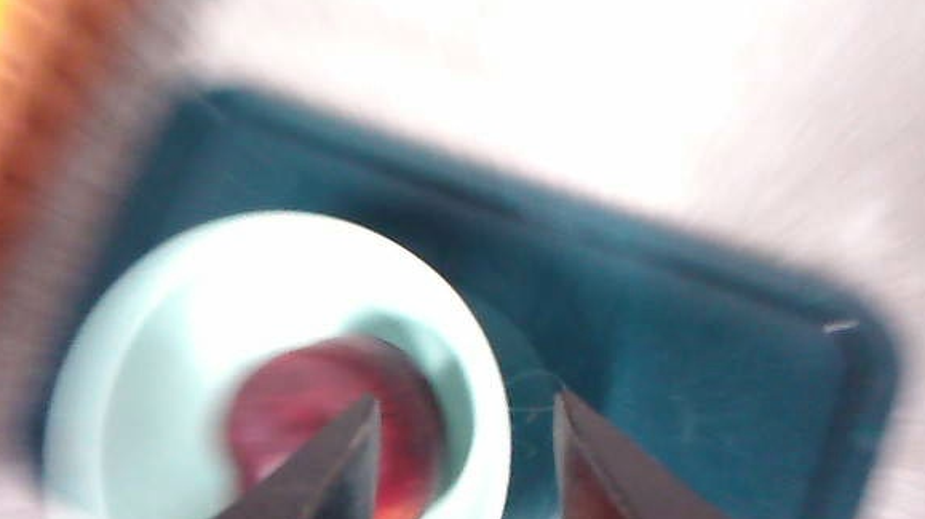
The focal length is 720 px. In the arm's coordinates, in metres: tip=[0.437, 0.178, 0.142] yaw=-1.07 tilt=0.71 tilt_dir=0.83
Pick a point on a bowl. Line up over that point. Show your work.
Bowl: at (147, 422)
Spot straight below the gripper: (525, 431)
Gap right in the picture ~ -0.118 m
Gap up in the picture ~ 0.003 m
Picture right, in the arm's axes = (cos(yaw), sin(yaw)) = (cos(-1.07), sin(-1.07)) = (0.480, -0.877)
Picture up, in the arm's axes = (-sin(yaw), cos(yaw)) = (0.877, 0.480)
Move = gap right * picture right + gap up * picture up = -0.118 * (0.480, -0.877) + 0.003 * (0.877, 0.480) = (-0.054, 0.105) m
New position = tip + move = (0.437, 0.178) + (-0.054, 0.105) = (0.383, 0.283) m
Length of the move = sqrt((-0.054)**2 + 0.105**2) = 0.118 m
Lined up before moving (within 0.02 m)? 0.118 >= 0.02, so no
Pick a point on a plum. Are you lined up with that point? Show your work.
Plum: at (301, 395)
Spot straight below the gripper: (525, 431)
Gap right in the picture ~ -0.059 m
Gap up in the picture ~ 0.008 m
Picture right, in the arm's axes = (cos(yaw), sin(yaw)) = (cos(-1.07), sin(-1.07)) = (0.480, -0.877)
Picture up, in the arm's axes = (-sin(yaw), cos(yaw)) = (0.877, 0.480)
Move = gap right * picture right + gap up * picture up = -0.059 * (0.480, -0.877) + 0.008 * (0.877, 0.480) = (-0.021, 0.056) m
New position = tip + move = (0.437, 0.178) + (-0.021, 0.056) = (0.416, 0.234) m
Length of the move = sqrt((-0.021)**2 + 0.056**2) = 0.060 m
Lined up (within 0.02 m)? 0.060 >= 0.02, so no
